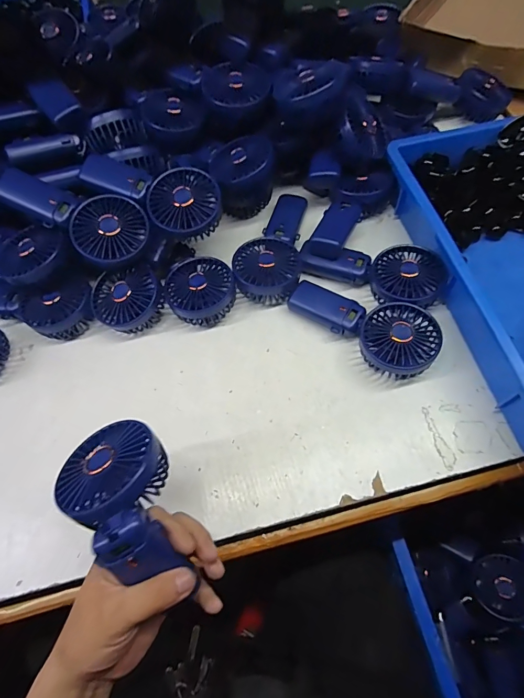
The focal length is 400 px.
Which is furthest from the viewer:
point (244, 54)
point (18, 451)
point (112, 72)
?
point (112, 72)

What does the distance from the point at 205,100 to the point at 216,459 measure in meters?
0.466

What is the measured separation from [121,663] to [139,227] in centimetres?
42.7

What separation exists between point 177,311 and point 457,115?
584 millimetres

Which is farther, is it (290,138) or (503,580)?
(503,580)

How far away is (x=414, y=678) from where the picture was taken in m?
0.462

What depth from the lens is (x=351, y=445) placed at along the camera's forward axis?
1.428 feet

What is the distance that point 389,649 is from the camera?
47.5cm

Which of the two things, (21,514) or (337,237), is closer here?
(21,514)

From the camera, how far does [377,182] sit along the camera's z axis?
0.557 meters

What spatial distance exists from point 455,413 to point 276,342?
221 mm

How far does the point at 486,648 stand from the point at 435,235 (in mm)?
688

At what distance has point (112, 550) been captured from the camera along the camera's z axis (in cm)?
27.7

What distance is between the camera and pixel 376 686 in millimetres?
443

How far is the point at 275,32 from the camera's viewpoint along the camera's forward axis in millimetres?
581

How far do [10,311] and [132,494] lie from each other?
13.68 inches

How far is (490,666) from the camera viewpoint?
65.1 cm

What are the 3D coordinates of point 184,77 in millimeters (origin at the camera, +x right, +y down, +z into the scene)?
(-104, -366, 538)

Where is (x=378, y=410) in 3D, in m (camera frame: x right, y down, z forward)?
(0.132, 0.070, 0.453)

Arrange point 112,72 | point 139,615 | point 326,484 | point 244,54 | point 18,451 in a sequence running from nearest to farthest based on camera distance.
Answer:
point 139,615, point 326,484, point 18,451, point 244,54, point 112,72

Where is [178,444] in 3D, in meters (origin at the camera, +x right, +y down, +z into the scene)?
(-0.092, 0.106, 0.441)

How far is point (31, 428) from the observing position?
472 mm
